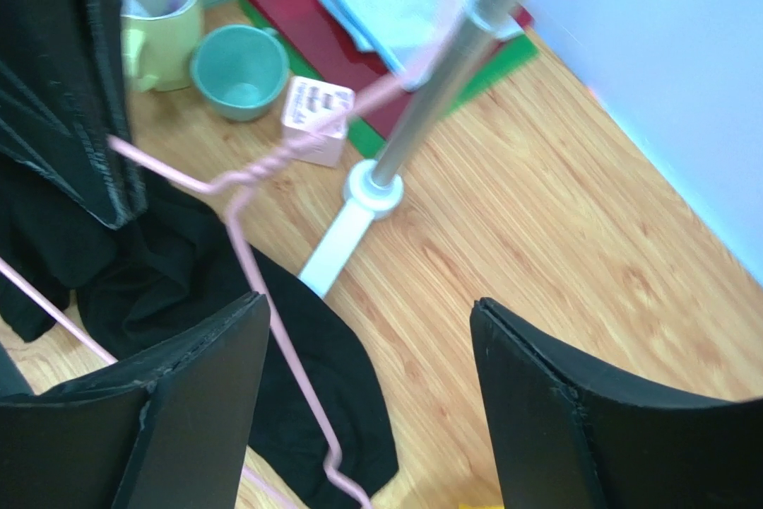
If this photo were mirrored side-to-side, on which side of centre would the green cup be: right or left? Answer: right
If a crop mistakenly cut the green cup out of the photo, which half was kept, left or right? Answer: right
